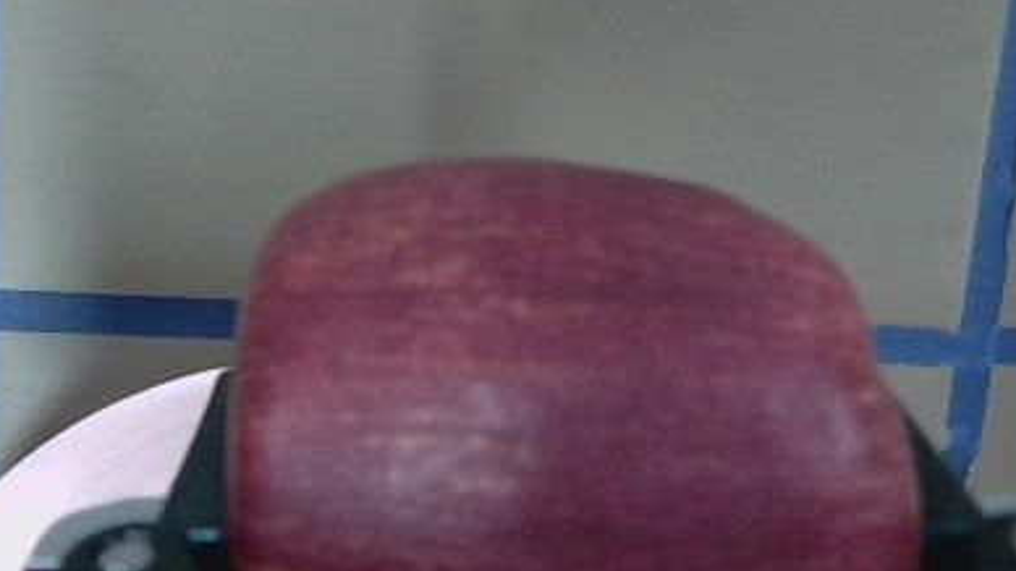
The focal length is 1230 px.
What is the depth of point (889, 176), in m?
0.29
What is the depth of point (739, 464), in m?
0.12
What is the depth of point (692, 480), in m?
0.12
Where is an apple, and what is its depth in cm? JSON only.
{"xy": [574, 496], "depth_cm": 11.5}
